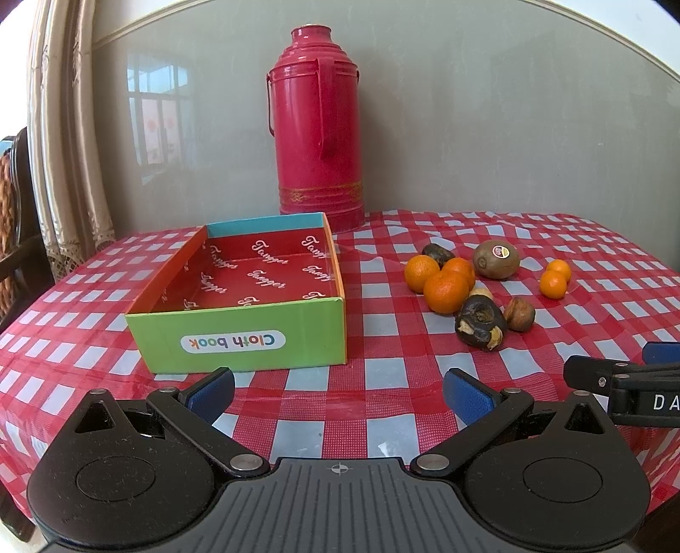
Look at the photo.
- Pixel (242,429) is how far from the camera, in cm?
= 18.2
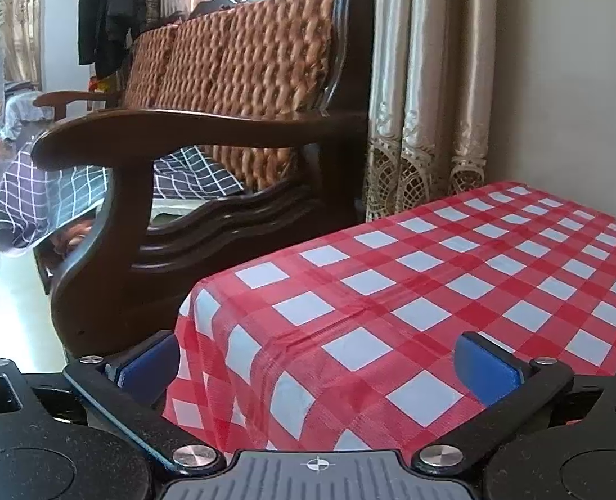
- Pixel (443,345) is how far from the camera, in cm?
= 25.6
